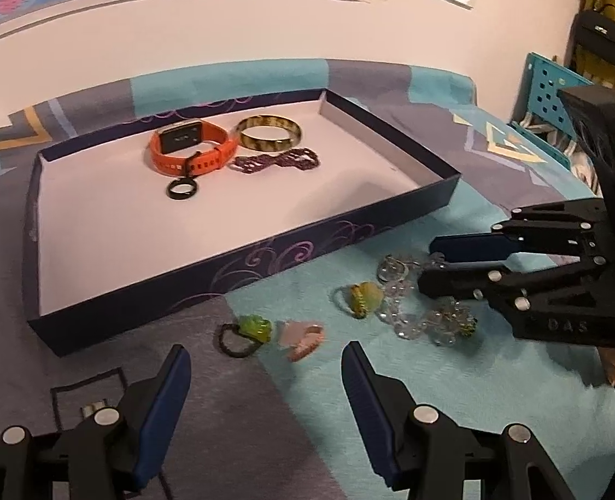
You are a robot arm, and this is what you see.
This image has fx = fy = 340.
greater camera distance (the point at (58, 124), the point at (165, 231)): The point at (58, 124)
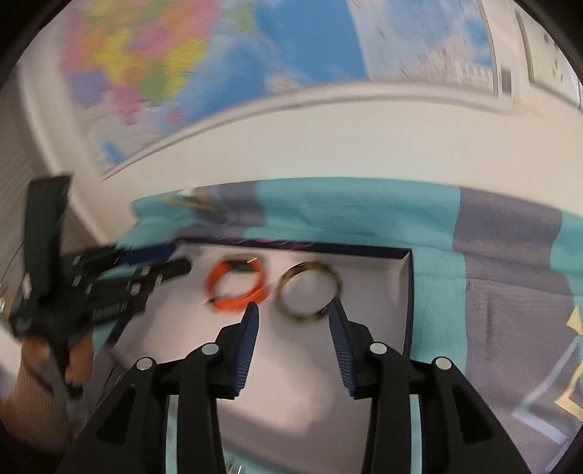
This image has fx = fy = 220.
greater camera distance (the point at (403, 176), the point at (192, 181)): The point at (192, 181)
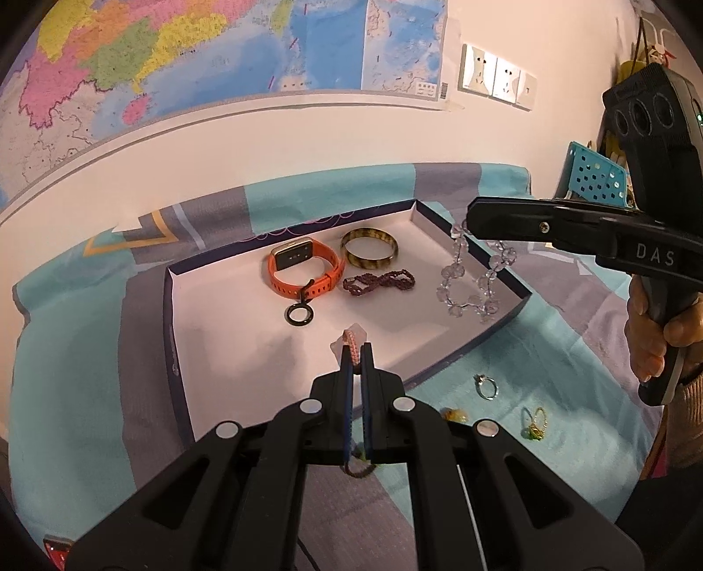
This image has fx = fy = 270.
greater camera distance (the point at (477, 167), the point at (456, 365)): The point at (477, 167)
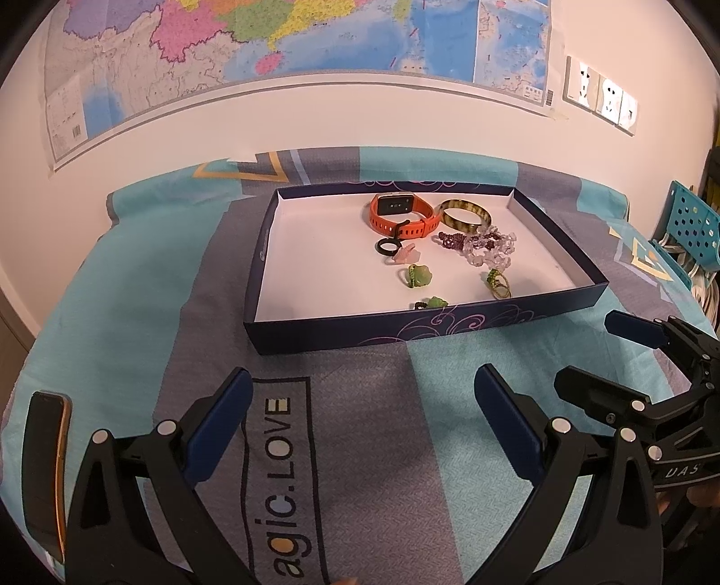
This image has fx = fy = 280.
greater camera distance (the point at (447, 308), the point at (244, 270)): The point at (244, 270)
